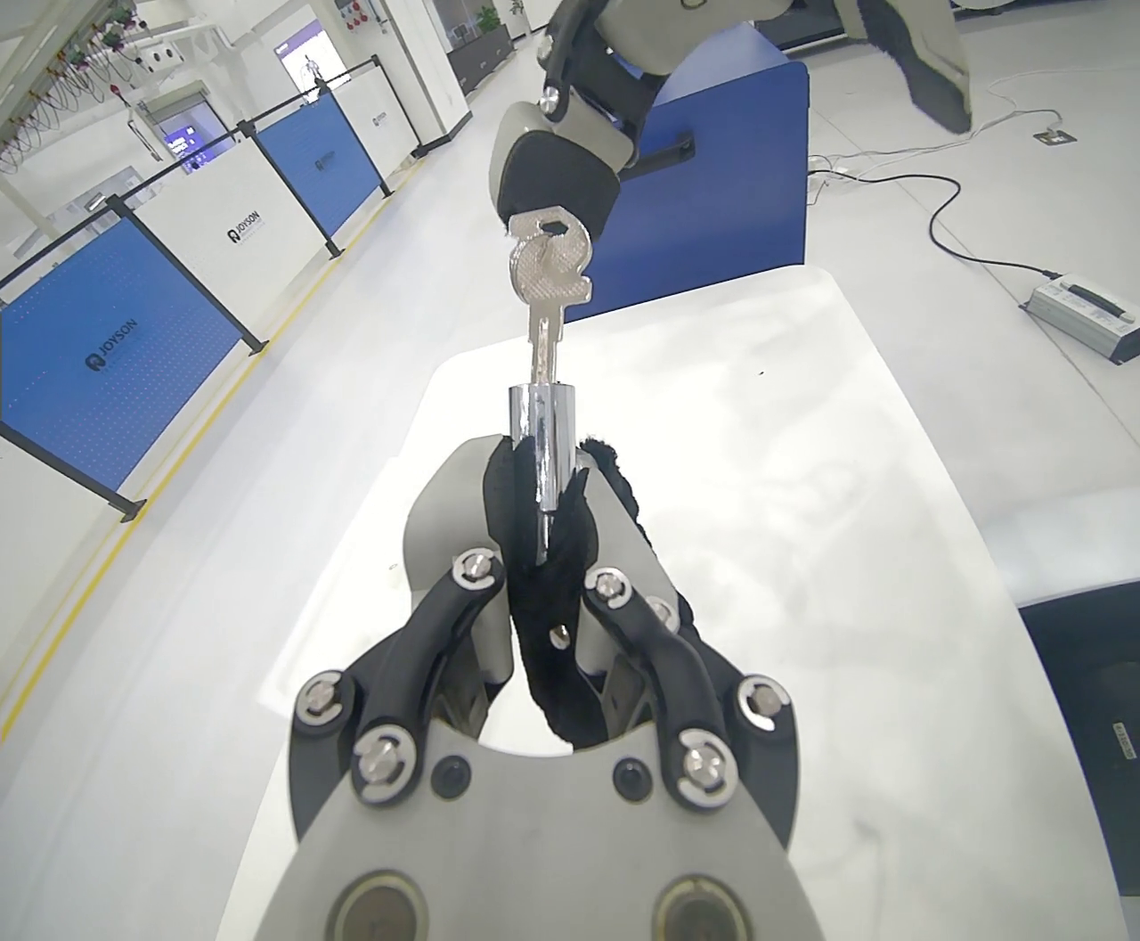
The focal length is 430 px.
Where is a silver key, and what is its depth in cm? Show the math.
Location: (548, 265)
Endpoints: (549, 208), (553, 380)
Span in pixels = sqrt((553 - 549)^2 + (380 - 208)^2) = 172 px
Real span: about 4.8 cm
Depth = focal length * real span / span in pixels = 430 * 4.8 / 172 = 12.0 cm
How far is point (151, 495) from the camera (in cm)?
236.6
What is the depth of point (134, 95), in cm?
329.6
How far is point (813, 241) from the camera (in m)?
1.556
